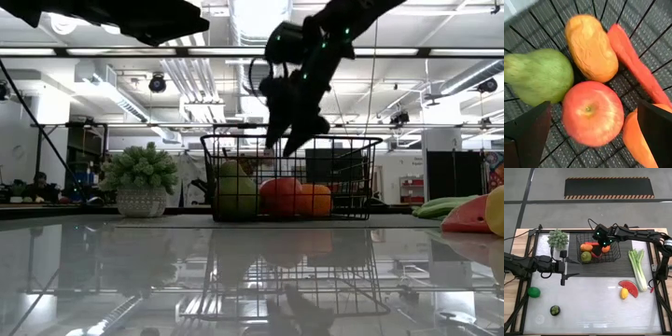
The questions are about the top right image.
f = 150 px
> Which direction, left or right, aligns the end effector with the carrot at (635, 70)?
right
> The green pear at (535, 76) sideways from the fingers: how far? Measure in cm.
Roughly 6.0 cm to the left.
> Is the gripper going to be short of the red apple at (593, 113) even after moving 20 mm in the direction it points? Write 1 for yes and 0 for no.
1
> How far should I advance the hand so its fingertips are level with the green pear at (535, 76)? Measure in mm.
Around 55 mm to go.
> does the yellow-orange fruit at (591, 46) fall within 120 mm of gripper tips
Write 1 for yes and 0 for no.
1
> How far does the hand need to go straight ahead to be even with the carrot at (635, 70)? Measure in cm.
Roughly 9.1 cm ahead of the tips.
